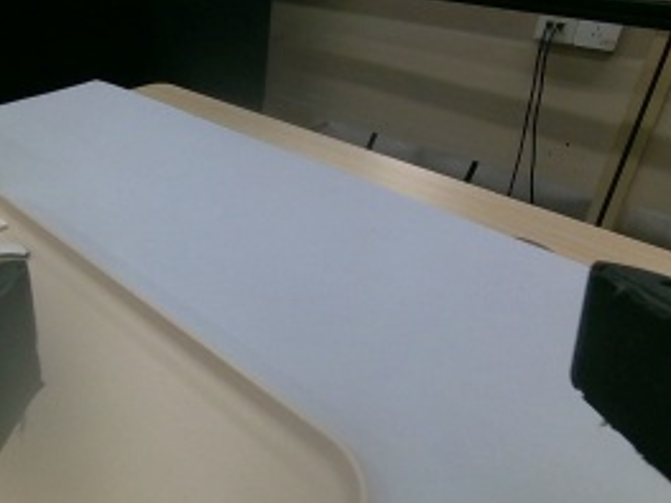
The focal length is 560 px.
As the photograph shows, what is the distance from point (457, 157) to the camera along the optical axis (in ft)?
5.219

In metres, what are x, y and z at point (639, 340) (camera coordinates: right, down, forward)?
(0.040, 0.012, 0.081)

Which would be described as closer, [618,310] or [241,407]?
[618,310]

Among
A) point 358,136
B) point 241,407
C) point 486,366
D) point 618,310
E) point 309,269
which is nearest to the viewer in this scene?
point 618,310

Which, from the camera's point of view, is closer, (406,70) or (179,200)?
(179,200)

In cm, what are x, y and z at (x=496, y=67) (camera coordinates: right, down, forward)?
(39.1, -45.6, 143.3)

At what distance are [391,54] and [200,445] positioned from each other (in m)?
1.479

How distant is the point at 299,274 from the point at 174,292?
80mm

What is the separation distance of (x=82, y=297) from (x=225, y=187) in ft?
0.553

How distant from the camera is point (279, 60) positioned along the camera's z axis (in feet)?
5.804

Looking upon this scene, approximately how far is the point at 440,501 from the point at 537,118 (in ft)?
4.441

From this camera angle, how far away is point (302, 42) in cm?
169.5

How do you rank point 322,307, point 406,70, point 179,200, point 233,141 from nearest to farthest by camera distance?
1. point 322,307
2. point 179,200
3. point 233,141
4. point 406,70

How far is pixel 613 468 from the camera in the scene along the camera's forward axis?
258 mm

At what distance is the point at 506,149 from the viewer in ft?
4.941

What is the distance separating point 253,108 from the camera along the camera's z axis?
1419 mm

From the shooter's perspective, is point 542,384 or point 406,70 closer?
point 542,384

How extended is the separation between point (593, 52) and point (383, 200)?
43.07 inches

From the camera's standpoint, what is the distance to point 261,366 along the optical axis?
28.4 cm

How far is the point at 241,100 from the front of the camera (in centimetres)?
136.4

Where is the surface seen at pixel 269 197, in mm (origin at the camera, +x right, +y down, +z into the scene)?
(-54, -43, 438)

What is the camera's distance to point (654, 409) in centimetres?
8.0

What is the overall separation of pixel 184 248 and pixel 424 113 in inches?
51.99
